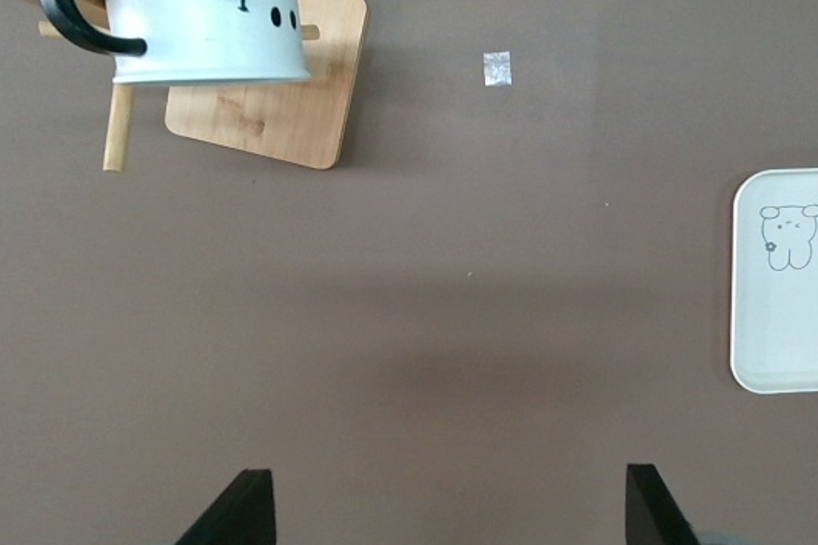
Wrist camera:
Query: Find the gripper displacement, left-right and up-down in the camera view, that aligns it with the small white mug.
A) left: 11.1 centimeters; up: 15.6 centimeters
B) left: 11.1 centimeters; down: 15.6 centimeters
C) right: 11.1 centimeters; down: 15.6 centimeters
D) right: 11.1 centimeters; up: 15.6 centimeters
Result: A
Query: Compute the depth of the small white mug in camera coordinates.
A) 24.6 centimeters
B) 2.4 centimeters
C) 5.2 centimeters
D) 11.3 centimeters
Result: A
